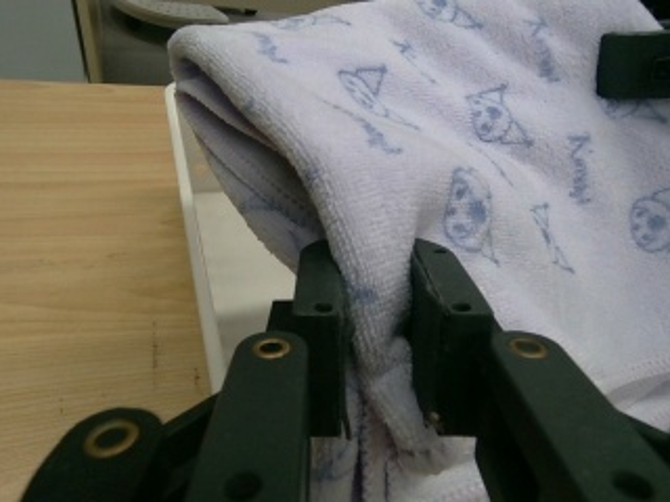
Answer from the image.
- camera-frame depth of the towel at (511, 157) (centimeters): 16.6
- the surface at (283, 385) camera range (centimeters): 6.2
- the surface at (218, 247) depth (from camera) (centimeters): 29.8
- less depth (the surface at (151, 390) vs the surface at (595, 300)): surface at (595, 300)
